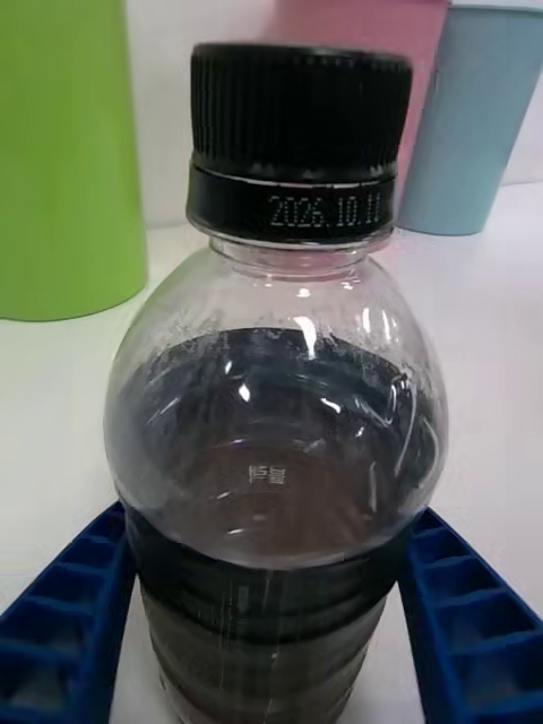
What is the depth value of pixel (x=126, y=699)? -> Somewhere near 14.5 centimeters.
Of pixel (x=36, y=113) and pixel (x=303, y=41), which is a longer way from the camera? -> Pixel (x=303, y=41), it's more distant.
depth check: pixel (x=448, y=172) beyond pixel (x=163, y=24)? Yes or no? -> yes
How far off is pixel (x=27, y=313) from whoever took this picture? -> Somewhere near 32.7 centimeters.
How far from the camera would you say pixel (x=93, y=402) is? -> It's roughly 26.3 centimeters from the lens.
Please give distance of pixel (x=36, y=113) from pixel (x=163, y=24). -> It comes to 22.8 centimeters.
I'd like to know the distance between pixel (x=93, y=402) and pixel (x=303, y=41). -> It's about 34.7 centimeters.
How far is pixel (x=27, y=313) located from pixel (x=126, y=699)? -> Somewhere around 26.8 centimeters.
